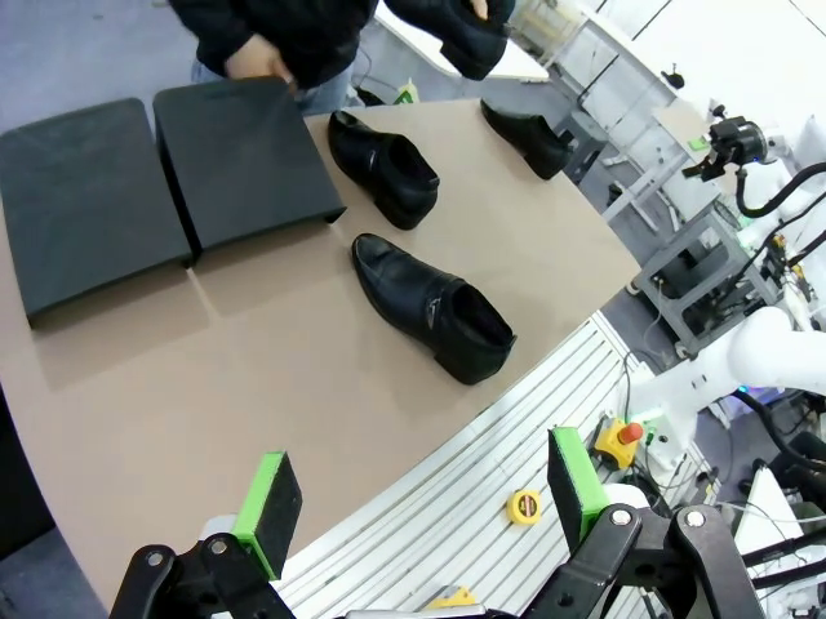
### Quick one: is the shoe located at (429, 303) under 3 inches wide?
no

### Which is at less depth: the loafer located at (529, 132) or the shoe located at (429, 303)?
the shoe

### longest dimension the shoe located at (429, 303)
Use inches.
about 10.8 inches

